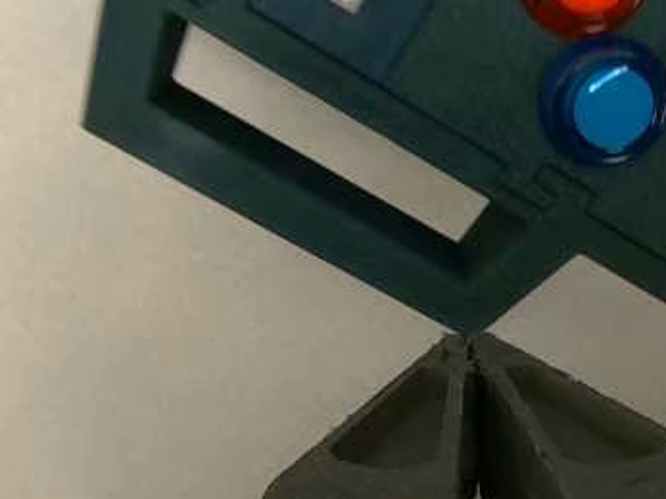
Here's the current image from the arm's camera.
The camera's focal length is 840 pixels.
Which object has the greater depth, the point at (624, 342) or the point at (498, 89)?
point at (624, 342)

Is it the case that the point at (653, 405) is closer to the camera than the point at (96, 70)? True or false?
false

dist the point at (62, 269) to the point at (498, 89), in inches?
7.6

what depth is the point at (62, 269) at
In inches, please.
12.7

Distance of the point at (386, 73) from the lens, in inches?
7.9

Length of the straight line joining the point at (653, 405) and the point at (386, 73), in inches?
8.1

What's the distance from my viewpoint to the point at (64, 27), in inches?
11.4

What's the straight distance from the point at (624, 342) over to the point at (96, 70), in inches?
8.7

